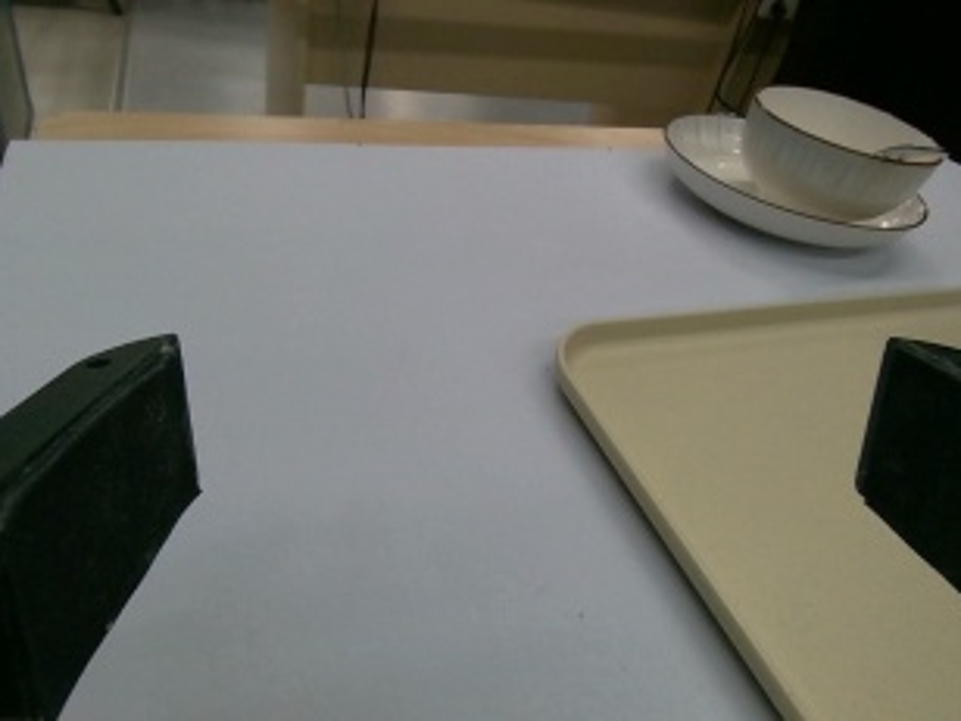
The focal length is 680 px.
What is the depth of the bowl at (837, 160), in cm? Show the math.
True size ≈ 10.6 cm
Edges: (745, 128), (920, 186)
Apparent size = sqrt((920 - 745)^2 + (186 - 128)^2) = 184 px
Distance from the camera = focal length * true size / apparent size = 680 * 10.6 / 184 = 39.2 cm
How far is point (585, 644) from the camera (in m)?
0.20
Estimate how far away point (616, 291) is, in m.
0.36
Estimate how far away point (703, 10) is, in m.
1.70
